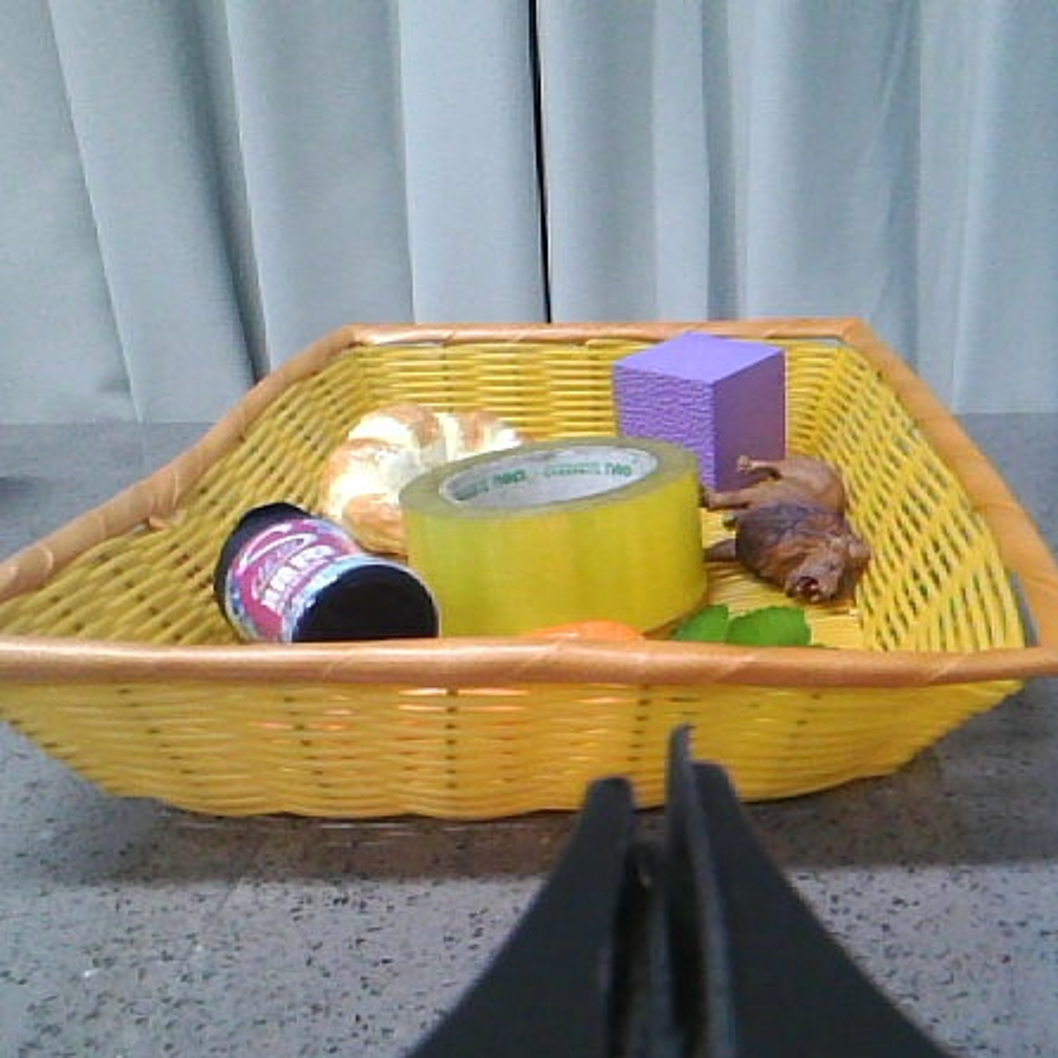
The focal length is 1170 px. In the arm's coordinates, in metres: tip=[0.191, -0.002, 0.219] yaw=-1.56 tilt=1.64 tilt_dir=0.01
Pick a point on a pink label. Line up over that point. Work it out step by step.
Pink label: pixel (314, 580)
Going straight down, the gripper lands: below the picture
Error right in the picture ≈ -0.105 m
Error up in the picture ≈ 0.228 m
Picture right, in the arm's axes = (cos(yaw), sin(yaw)) = (cos(-1.56), sin(-1.56)) = (0.011, -1.000)
Picture up, in the arm's axes = (-sin(yaw), cos(yaw)) = (1.000, 0.011)
Move = error right · picture right + error up · picture up = -0.105 · (0.011, -1.000) + 0.228 · (1.000, 0.011) = (0.227, 0.108) m
Goal = tip + move = (0.191, -0.002) + (0.227, 0.108) = (0.418, 0.106) m
Length of the move = √(0.227² + 0.108²) = 0.251 m
Lined up to begin with (within 0.02 m)? 0.251 ≥ 0.02, so no
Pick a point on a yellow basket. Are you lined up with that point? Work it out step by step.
Yellow basket: pixel (480, 715)
Going straight down, the gripper lands: below the picture
Error right in the picture ≈ -0.044 m
Error up in the picture ≈ 0.149 m
Picture right, in the arm's axes = (cos(yaw), sin(yaw)) = (cos(-1.56), sin(-1.56)) = (0.011, -1.000)
Picture up, in the arm's axes = (-sin(yaw), cos(yaw)) = (1.000, 0.011)
Move = error right · picture right + error up · picture up = -0.044 · (0.011, -1.000) + 0.149 · (1.000, 0.011) = (0.149, 0.046) m
Goal = tip + move = (0.191, -0.002) + (0.149, 0.046) = (0.340, 0.044) m
Length of the move = √(0.149² + 0.046²) = 0.156 m
Lined up (within 0.02 m)? 0.156 ≥ 0.02, so no
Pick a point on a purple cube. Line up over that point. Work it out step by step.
Purple cube: pixel (700, 404)
Going straight down, the gripper lands: below the picture
Error right in the picture ≈ 0.019 m
Error up in the picture ≈ 0.415 m
Picture right, in the arm's axes = (cos(yaw), sin(yaw)) = (cos(-1.56), sin(-1.56)) = (0.011, -1.000)
Picture up, in the arm's axes = (-sin(yaw), cos(yaw)) = (1.000, 0.011)
Move = error right · picture right + error up · picture up = 0.019 · (0.011, -1.000) + 0.415 · (1.000, 0.011) = (0.415, -0.014) m
Goal = tip + move = (0.191, -0.002) + (0.415, -0.014) = (0.606, -0.016) m
Length of the move = √(0.415² + (-0.014)²) = 0.415 m
Lined up to begin with (within 0.02 m)? 0.415 ≥ 0.02, so no
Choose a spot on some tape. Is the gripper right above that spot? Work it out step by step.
Tape: pixel (553, 534)
Going straight down, the gripper lands: below the picture
Error right in the picture ≈ -0.035 m
Error up in the picture ≈ 0.264 m
Picture right, in the arm's axes = (cos(yaw), sin(yaw)) = (cos(-1.56), sin(-1.56)) = (0.011, -1.000)
Picture up, in the arm's axes = (-sin(yaw), cos(yaw)) = (1.000, 0.011)
Move = error right · picture right + error up · picture up = -0.035 · (0.011, -1.000) + 0.264 · (1.000, 0.011) = (0.264, 0.038) m
Goal = tip + move = (0.191, -0.002) + (0.264, 0.038) = (0.455, 0.036) m
Length of the move = √(0.264² + 0.038²) = 0.267 m
Lined up (within 0.02 m)? 0.267 ≥ 0.02, so no
